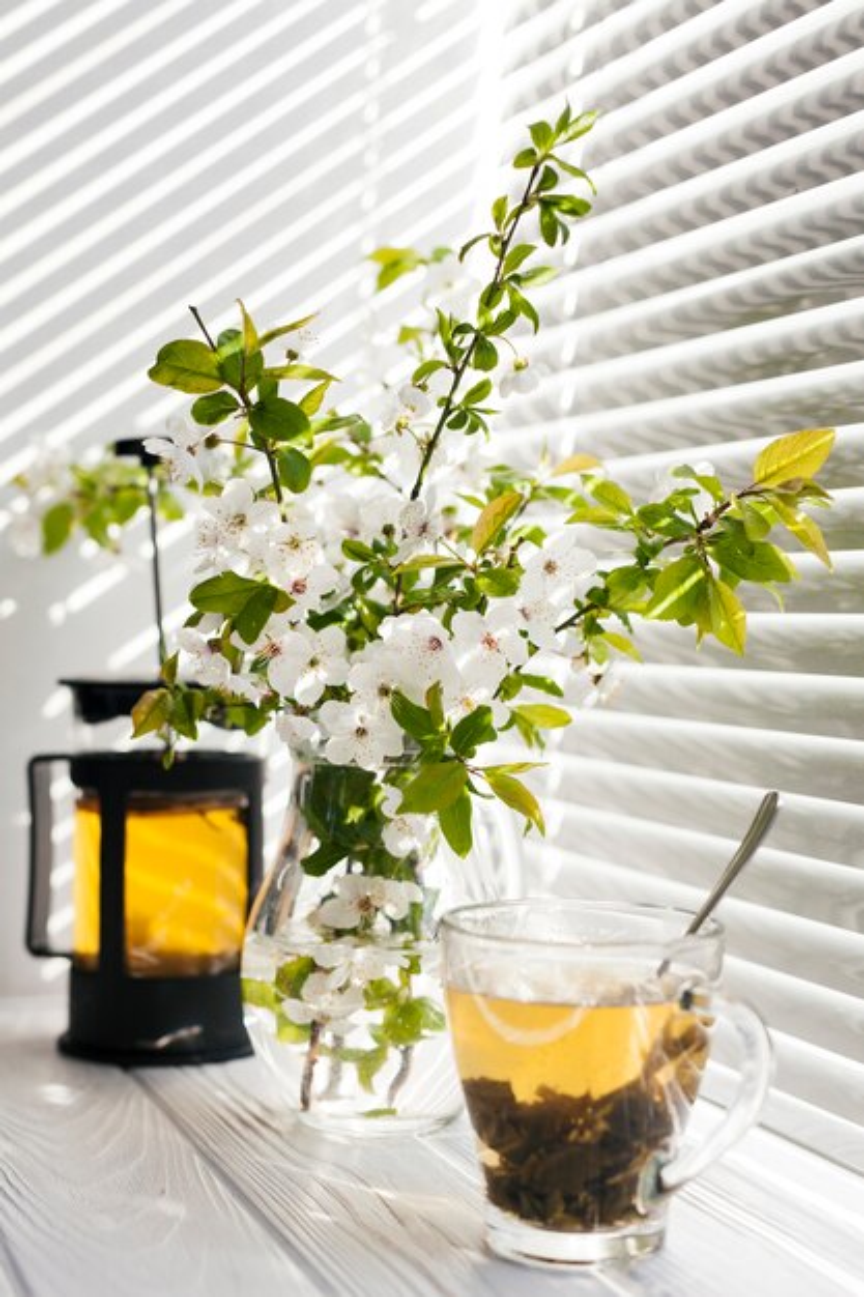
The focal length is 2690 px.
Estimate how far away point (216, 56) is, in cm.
122.2
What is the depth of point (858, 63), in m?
0.931
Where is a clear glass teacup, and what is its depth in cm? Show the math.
Pixel: (587, 1070)
Edges: (583, 904), (595, 1260)
Size in pixels = √((595 − 583)² + (1260 − 904)²) = 356 px
Actual size ≈ 10.6 cm
Depth = focal length × actual size ÷ size in pixels = 2690 × 10.6 ÷ 356 = 80.1 cm
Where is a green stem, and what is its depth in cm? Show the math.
Pixel: (473, 344)
Edges: (411, 498), (539, 162)
Size in pixels = √((539 − 411)² + (498 − 162)²) = 360 px
Actual size ≈ 11.9 cm
Depth = focal length × actual size ÷ size in pixels = 2690 × 11.9 ÷ 360 = 88.9 cm
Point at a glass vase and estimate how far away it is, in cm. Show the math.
Pixel: (359, 954)
Edges: (355, 767), (359, 1132)
Size in pixels = √((359 − 355)² + (1132 − 767)²) = 365 px
Actual size ≈ 12.6 cm
Depth = focal length × actual size ÷ size in pixels = 2690 × 12.6 ÷ 365 = 92.9 cm
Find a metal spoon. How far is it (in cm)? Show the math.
Pixel: (734, 865)
Edges: (659, 976), (778, 794)
Size in pixels = √((778 − 659)² + (976 − 794)²) = 217 px
Actual size ≈ 6.6 cm
Depth = focal length × actual size ÷ size in pixels = 2690 × 6.6 ÷ 217 = 81.8 cm
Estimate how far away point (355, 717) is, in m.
0.873
